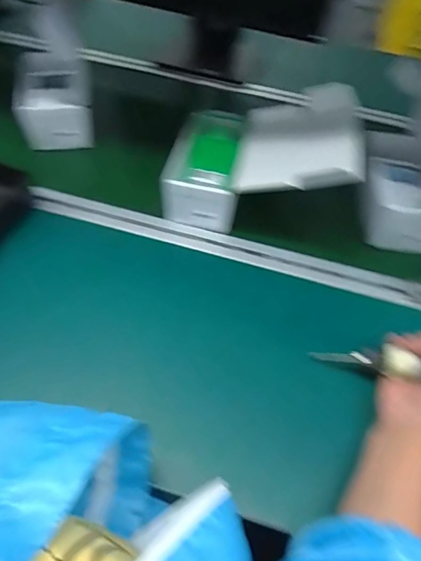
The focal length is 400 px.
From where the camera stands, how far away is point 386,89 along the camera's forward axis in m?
0.73

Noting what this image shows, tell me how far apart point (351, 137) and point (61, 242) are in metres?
0.41

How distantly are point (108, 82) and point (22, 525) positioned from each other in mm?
735

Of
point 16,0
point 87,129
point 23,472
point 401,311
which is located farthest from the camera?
point 16,0

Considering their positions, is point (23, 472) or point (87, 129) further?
point (87, 129)

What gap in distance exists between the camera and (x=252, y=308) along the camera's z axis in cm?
54.0

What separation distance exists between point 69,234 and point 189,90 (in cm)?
42.6

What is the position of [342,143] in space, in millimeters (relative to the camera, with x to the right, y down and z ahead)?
(170, -176, 515)

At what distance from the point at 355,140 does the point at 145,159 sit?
1.623ft

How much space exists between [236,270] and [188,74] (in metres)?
0.47

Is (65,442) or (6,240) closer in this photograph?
(65,442)

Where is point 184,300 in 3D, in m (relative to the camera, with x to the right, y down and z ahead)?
(-0.036, 0.028, 0.556)

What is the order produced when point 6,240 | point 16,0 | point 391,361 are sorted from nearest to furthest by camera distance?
point 391,361
point 6,240
point 16,0

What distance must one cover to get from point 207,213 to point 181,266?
0.08 m

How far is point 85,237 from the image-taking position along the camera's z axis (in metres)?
0.56

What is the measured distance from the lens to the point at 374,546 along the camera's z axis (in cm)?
28.7

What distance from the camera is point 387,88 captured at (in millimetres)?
724

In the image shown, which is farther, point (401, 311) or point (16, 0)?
point (16, 0)

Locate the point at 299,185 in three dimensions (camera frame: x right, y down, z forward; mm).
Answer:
(107, -115, 484)

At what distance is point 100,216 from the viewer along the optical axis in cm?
57.7

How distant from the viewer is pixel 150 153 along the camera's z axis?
0.87 meters

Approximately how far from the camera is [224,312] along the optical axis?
54.7cm

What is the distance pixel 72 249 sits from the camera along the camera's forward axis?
1.809 feet
